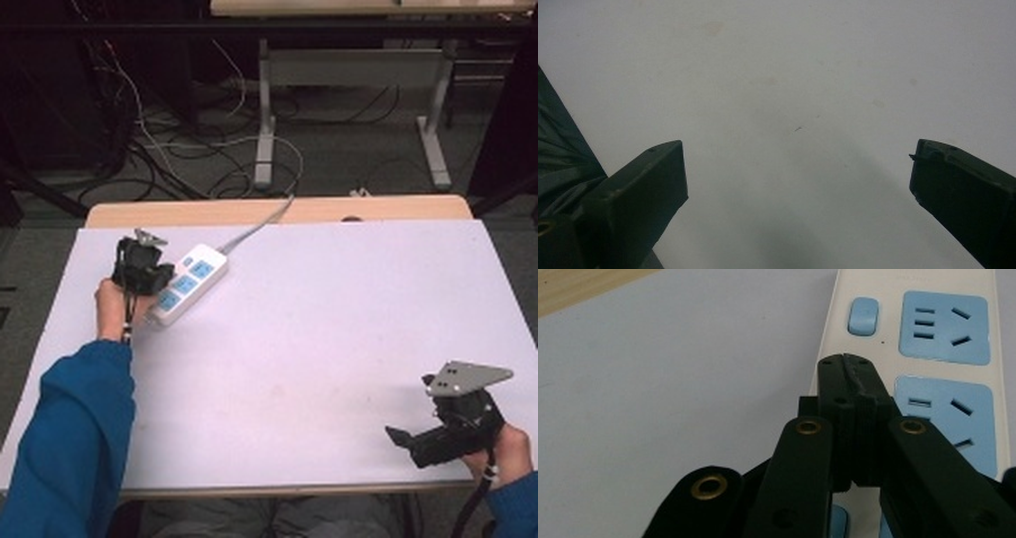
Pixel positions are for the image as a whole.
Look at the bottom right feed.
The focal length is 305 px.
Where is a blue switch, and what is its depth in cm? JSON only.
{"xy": [863, 315], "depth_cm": 12.9}
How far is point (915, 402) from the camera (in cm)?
11.1
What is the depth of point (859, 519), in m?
0.094
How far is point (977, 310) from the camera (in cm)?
12.6
